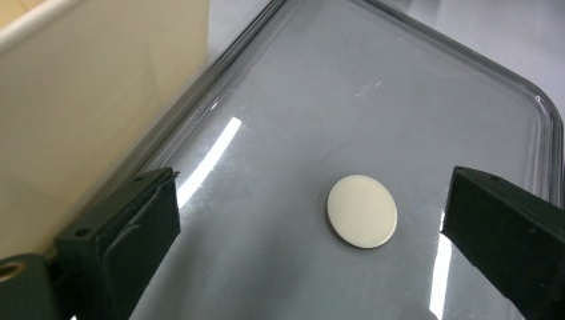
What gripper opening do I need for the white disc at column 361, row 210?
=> My estimate is 0.036 metres.
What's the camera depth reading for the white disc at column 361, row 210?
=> 0.137 metres from the camera.
